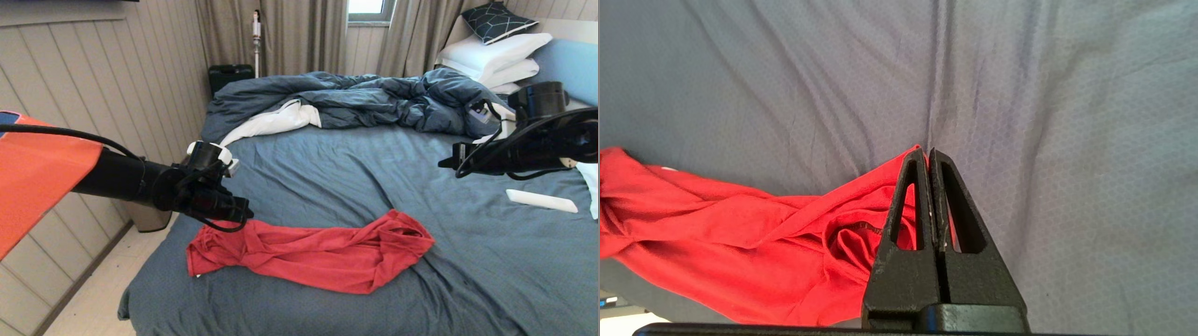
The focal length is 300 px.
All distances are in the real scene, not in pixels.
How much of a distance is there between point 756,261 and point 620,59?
0.419 meters

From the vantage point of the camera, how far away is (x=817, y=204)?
32.1cm

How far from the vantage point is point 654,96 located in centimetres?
44.4

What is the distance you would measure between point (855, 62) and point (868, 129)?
0.311 feet

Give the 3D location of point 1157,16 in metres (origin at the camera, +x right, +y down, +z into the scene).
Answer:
(0.291, -0.170, 0.334)

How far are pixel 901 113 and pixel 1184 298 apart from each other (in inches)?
12.83

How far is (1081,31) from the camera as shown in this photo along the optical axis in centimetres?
34.8

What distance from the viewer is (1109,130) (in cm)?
31.4

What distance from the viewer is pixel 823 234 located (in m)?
0.291

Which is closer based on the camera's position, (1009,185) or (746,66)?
(1009,185)

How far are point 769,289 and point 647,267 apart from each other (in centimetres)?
15.8

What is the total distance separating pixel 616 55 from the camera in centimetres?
47.8

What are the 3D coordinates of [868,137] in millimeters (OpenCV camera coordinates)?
(-35, -37, 366)

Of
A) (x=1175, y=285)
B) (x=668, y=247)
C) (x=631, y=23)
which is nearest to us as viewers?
(x=1175, y=285)

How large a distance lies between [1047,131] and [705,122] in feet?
1.437

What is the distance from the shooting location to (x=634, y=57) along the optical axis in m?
0.468

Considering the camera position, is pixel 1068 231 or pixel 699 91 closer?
pixel 1068 231

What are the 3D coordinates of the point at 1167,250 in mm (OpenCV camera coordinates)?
(250, 76, 275)

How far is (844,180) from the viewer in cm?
36.1

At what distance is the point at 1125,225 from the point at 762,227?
0.373 m

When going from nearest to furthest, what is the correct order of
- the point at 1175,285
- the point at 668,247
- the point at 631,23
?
the point at 1175,285
the point at 668,247
the point at 631,23

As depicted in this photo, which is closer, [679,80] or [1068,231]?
[1068,231]

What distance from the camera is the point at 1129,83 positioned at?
0.322 meters
